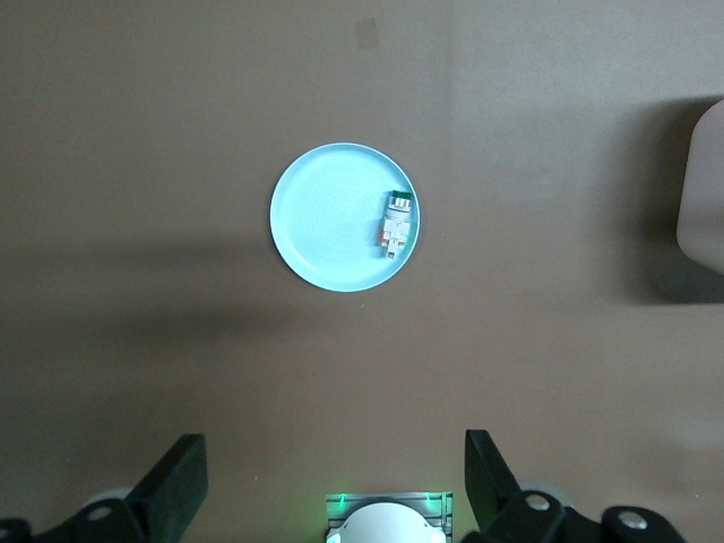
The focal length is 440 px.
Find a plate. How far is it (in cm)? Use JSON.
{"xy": [345, 218], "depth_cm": 55.6}
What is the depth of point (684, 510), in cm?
67.0
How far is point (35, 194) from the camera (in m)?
0.558
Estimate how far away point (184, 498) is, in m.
0.132
